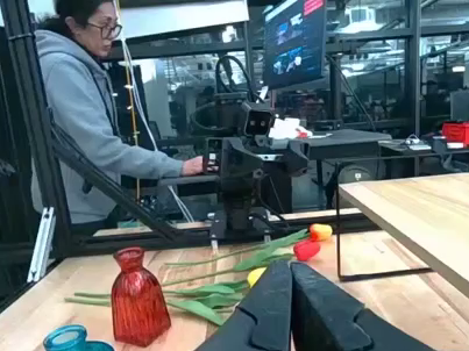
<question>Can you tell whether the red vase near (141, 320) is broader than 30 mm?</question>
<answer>Yes</answer>
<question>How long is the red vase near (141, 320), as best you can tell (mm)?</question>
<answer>Around 119 mm</answer>
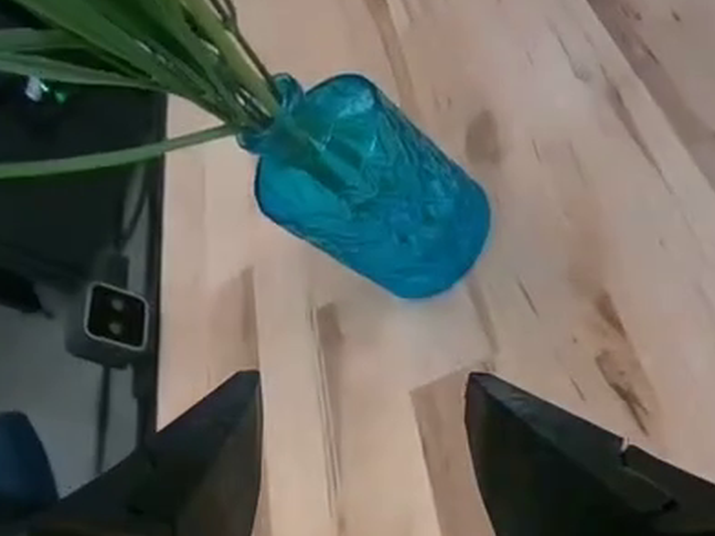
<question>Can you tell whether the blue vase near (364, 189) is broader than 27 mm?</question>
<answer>Yes</answer>
